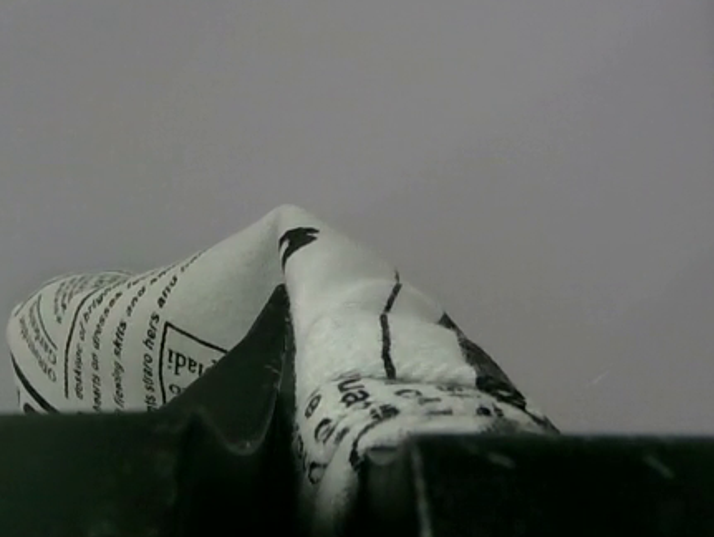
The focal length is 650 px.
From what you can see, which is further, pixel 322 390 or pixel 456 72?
pixel 456 72

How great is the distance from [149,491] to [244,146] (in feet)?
0.837

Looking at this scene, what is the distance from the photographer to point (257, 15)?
269mm

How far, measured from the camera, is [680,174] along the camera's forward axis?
0.446 m

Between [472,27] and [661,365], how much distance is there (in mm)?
280

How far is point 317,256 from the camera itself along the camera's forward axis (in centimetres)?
12.2

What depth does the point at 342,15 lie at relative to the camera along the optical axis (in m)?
0.290

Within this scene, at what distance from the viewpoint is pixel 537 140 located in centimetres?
37.0

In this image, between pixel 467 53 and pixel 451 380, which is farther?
pixel 467 53

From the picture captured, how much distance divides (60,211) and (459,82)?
0.206 meters

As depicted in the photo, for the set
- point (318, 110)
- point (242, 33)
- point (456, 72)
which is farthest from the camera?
point (456, 72)

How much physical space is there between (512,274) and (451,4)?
6.02 inches

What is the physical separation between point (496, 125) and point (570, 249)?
0.097 metres

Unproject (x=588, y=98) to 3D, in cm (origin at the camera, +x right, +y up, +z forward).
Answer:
(13.8, 10.2, 38.8)

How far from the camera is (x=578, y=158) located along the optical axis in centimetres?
39.1

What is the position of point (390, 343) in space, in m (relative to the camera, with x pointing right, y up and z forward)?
(0.005, -0.011, 0.095)

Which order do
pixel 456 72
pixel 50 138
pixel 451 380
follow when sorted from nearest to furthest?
pixel 451 380
pixel 50 138
pixel 456 72

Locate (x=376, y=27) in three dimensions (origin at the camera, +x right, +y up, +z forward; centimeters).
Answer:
(0.9, 11.5, 30.1)

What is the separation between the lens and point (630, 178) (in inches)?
16.49

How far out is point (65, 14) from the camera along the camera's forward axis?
22.8cm

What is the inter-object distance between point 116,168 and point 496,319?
226 millimetres

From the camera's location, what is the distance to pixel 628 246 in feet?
1.408

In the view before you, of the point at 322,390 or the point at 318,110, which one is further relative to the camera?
the point at 318,110
